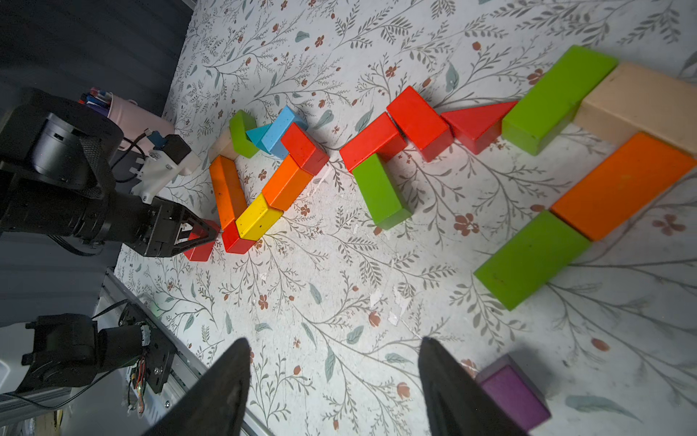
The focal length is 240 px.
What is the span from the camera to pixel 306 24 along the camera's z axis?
37.9cm

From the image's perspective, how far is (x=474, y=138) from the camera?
192 mm

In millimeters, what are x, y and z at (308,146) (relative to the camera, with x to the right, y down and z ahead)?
(-35, -73, 285)

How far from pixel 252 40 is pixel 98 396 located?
0.744 meters

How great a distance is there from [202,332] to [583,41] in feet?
1.715

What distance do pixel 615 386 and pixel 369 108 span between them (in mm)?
285

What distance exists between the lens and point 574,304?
0.538 ft

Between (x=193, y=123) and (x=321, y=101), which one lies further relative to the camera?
(x=193, y=123)

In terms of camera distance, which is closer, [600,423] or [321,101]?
[600,423]

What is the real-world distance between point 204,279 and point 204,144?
24.6cm

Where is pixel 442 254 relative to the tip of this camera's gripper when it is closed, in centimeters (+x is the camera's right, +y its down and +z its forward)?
(9.1, -1.8, 11.8)

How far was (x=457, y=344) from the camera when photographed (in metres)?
0.194

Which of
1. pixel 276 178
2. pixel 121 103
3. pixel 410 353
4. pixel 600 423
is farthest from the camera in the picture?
pixel 121 103

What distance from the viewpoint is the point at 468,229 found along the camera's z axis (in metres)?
0.206

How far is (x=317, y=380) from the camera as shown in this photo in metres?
0.252

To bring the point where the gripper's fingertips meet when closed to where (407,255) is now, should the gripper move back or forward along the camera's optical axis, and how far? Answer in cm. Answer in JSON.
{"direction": "forward", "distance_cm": 13.3}

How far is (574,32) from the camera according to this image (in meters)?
0.194

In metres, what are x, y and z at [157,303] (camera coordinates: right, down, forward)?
(-0.335, 0.155, 0.455)

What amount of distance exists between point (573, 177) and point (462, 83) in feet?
0.392

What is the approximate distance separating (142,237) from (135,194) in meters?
0.064

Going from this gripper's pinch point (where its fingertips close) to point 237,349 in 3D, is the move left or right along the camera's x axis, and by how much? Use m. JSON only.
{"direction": "left", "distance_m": 0.034}

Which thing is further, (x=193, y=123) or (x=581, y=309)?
(x=193, y=123)

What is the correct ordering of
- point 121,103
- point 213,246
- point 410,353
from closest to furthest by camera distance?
1. point 410,353
2. point 213,246
3. point 121,103

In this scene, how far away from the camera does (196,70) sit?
0.568 metres

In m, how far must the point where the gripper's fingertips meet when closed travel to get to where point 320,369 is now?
0.188

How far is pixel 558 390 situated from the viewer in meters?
0.160

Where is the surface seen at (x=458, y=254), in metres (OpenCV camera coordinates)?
(0.102, 0.032, 0.206)
